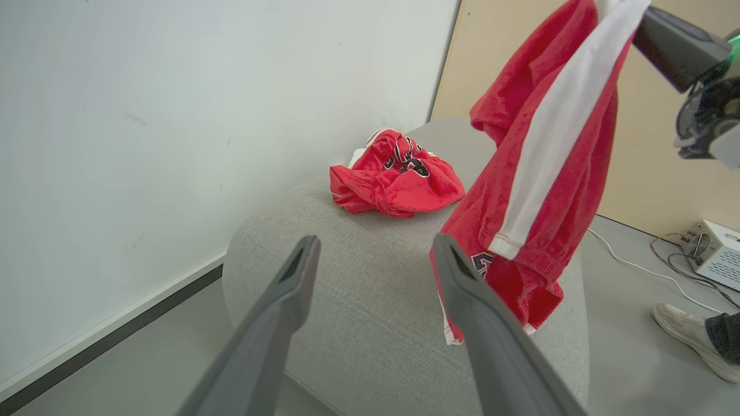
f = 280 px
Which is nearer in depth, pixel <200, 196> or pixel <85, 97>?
pixel <85, 97>
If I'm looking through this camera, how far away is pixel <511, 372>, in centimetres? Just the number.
6.1
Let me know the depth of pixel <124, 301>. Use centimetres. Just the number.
55.8
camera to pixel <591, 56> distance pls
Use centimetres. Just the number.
16.3
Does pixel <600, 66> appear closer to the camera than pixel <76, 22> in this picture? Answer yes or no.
Yes.
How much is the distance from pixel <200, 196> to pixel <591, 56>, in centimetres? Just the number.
68.1
